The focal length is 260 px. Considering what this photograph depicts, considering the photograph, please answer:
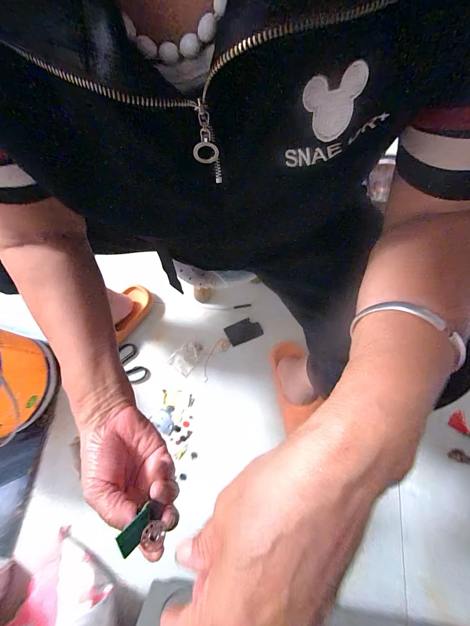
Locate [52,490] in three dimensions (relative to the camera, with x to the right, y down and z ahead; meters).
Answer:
(-0.392, 0.383, 0.549)

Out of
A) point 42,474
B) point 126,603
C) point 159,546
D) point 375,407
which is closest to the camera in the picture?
point 375,407

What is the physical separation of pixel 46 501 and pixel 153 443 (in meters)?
0.504

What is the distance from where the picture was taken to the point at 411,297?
15.8cm

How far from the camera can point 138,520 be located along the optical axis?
20.3 cm

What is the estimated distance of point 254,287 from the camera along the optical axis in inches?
26.05

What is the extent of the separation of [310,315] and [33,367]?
1.872 feet

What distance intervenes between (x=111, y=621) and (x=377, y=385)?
66.3 centimetres

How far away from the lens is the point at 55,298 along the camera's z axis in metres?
0.256

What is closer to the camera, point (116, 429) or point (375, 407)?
point (375, 407)

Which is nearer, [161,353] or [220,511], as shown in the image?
[220,511]

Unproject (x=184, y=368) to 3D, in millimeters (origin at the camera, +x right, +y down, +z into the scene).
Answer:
(-120, 132, 610)

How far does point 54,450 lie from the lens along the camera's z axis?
22.53 inches

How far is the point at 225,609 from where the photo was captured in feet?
0.337

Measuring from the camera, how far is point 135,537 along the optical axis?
201 millimetres

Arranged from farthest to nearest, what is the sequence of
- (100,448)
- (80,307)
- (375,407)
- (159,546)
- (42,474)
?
1. (42,474)
2. (80,307)
3. (100,448)
4. (159,546)
5. (375,407)

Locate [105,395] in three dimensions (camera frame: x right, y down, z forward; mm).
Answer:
(-133, 84, 262)

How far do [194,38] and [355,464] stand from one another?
0.211 m

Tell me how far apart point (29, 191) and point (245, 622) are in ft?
0.993

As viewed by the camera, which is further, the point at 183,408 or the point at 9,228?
the point at 183,408

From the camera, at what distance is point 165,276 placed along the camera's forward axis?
0.565m

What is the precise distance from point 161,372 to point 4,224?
43.6 centimetres

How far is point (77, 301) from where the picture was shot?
26.7 centimetres
